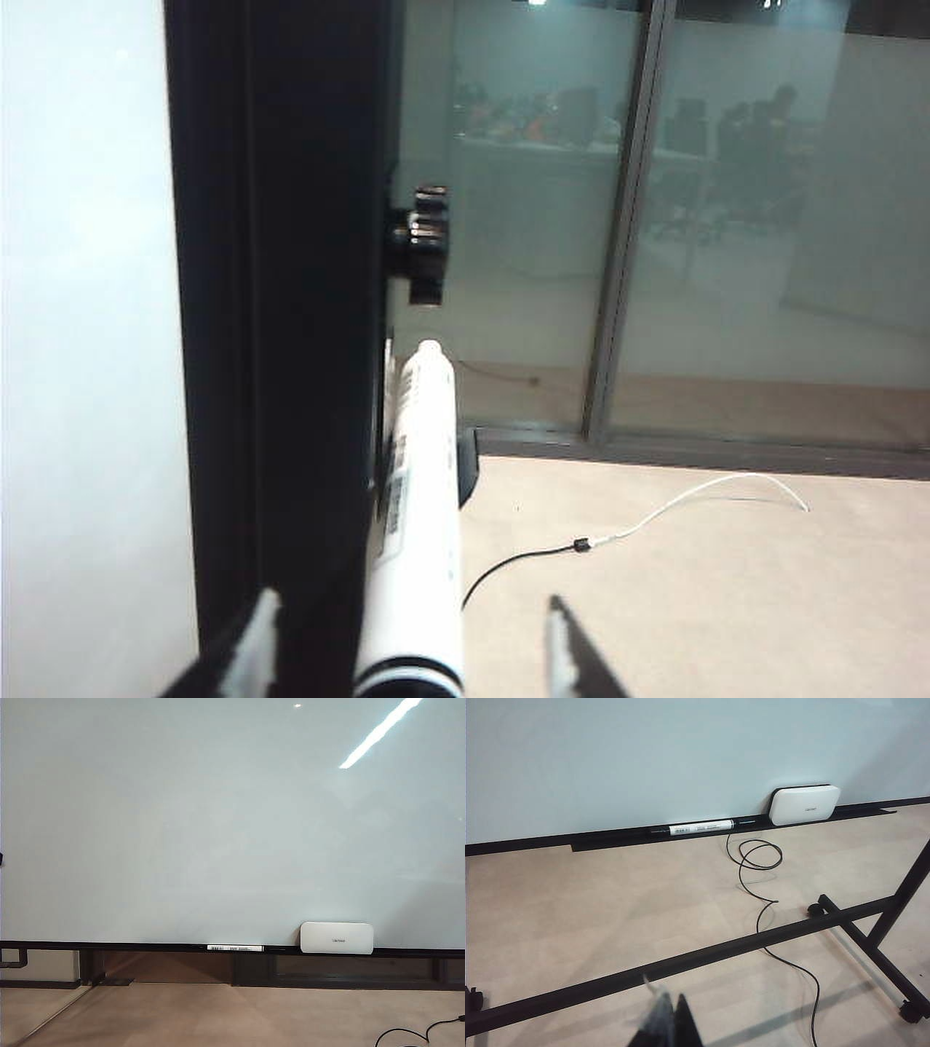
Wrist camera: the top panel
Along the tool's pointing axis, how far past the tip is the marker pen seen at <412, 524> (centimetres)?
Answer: Around 1.9 centimeters
